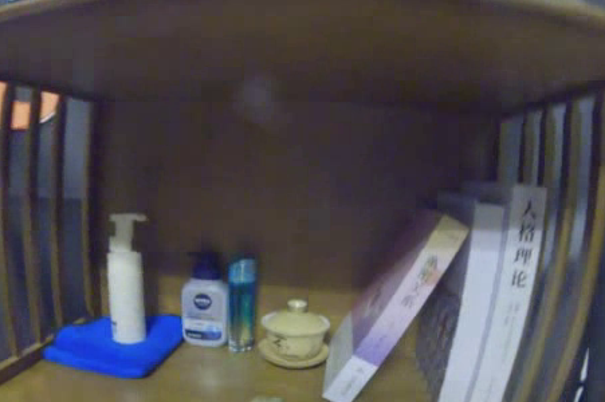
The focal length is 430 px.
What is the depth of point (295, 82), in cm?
41.9
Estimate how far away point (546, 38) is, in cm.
21.1
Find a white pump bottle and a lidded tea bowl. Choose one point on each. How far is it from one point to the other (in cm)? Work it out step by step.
White pump bottle: at (126, 279), depth ≈ 49.7 cm
Lidded tea bowl: at (295, 332), depth ≈ 48.1 cm
Difference across the image ≈ 21.7 cm
Depth difference = 49.7 − 48.1 = 1.6 cm
Straight-line distance = √(difference across the image² + depth difference²) = √(21.7² + 1.6²) = 21.8 cm
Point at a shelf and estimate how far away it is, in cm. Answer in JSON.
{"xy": [287, 34], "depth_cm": 27.4}
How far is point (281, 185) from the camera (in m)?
0.533
